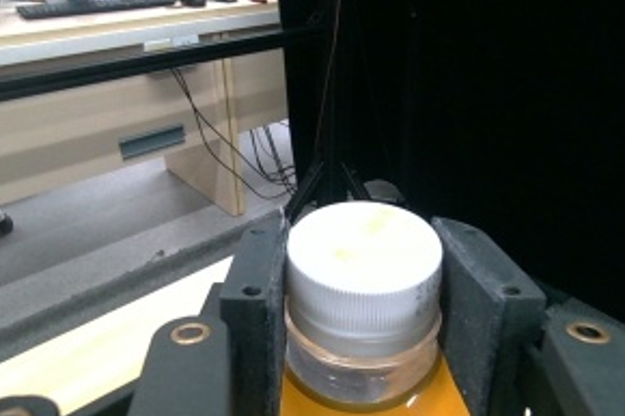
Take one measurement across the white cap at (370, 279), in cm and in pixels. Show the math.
Real size ≈ 2.6 cm
Edges: (287, 279), (438, 279)
Apparent size = 438 - 287 = 151 px
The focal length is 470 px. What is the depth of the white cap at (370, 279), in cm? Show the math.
Distance from the camera = focal length · real size / apparent size = 470 · 2.6 / 151 = 8.1 cm
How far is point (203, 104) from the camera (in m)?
1.522
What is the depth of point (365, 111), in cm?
149.5
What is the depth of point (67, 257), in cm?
157.8
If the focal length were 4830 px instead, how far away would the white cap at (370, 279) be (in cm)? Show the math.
Distance from the camera = focal length · real size / apparent size = 4830 · 2.6 / 151 = 83.2 cm
